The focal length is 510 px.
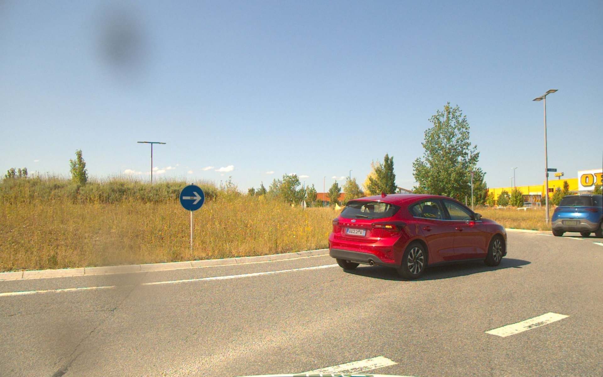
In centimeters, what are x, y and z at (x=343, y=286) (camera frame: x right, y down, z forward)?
(59, 155, 814)

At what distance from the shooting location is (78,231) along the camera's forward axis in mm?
13109

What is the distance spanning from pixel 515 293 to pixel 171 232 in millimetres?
8711

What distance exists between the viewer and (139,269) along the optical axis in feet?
31.9

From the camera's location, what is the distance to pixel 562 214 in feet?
64.2

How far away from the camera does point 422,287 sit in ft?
26.1

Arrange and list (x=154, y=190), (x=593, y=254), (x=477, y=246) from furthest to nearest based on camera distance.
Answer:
(x=154, y=190) > (x=593, y=254) > (x=477, y=246)

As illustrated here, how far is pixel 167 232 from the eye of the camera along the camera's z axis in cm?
1191

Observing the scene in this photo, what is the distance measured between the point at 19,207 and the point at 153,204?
400cm

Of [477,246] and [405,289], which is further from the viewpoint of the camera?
[477,246]

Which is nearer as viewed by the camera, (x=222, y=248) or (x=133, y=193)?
(x=222, y=248)

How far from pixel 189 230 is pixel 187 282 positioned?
5411 millimetres

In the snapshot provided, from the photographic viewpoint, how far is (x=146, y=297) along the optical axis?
7395 millimetres

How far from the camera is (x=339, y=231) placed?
30.1ft

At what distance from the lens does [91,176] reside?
20.7 meters

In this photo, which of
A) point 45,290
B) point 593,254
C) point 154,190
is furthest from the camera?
point 154,190

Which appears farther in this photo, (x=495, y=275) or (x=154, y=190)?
(x=154, y=190)

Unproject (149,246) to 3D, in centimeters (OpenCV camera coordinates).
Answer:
(-341, 126, 1104)

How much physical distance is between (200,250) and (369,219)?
4535mm

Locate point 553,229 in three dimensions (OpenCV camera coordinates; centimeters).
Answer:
(978, 166, 2010)

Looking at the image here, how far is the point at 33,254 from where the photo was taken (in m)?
9.94

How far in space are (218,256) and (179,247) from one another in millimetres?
862

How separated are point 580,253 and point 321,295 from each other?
868cm
